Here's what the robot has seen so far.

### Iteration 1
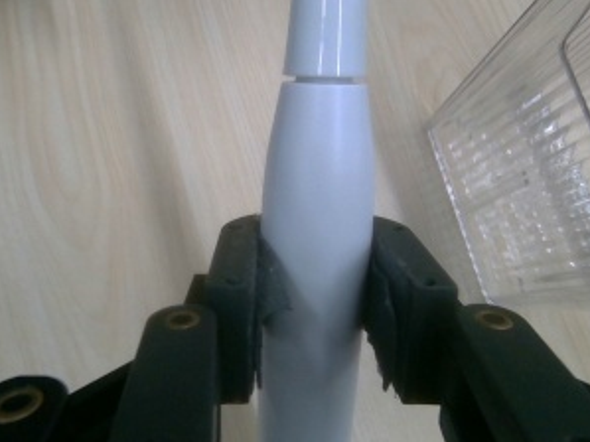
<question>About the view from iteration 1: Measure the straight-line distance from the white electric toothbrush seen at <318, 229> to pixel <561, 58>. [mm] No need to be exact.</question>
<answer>109 mm.</answer>
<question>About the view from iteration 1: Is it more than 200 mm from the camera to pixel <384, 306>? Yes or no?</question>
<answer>No.</answer>

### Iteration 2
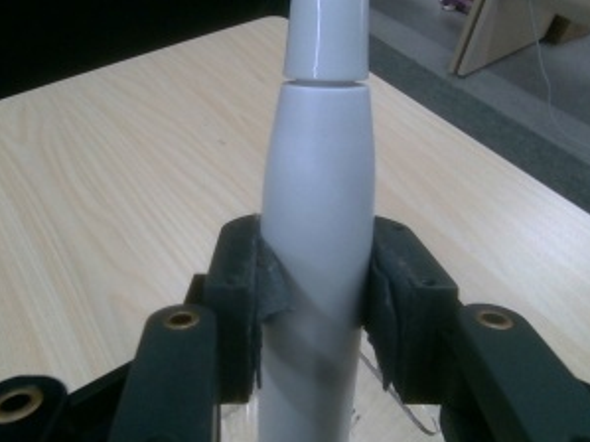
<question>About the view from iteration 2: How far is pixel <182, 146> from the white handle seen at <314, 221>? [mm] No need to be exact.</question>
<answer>341 mm.</answer>
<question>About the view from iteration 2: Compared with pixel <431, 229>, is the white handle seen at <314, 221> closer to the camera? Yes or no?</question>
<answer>Yes.</answer>
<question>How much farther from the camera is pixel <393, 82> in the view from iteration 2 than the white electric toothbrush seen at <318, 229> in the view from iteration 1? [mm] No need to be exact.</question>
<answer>1717 mm.</answer>
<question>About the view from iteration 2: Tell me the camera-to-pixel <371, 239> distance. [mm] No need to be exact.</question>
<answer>94 mm.</answer>
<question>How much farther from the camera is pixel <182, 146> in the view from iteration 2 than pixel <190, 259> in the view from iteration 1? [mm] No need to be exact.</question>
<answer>217 mm.</answer>
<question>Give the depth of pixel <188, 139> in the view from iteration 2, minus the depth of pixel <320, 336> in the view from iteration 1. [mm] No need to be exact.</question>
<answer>316 mm.</answer>
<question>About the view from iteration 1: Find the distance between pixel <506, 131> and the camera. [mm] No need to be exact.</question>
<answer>170 mm.</answer>
